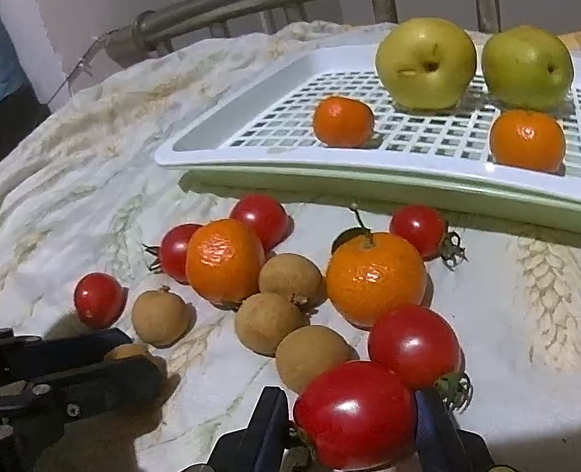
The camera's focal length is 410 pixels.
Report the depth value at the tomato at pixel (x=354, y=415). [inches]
~3.9 in
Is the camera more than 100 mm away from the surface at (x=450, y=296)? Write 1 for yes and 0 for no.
1
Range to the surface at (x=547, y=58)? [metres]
~0.210 m
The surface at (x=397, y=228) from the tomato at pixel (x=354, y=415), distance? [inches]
~3.9 in
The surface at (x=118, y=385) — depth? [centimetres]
~13.7 cm
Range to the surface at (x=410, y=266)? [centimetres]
~14.5 cm
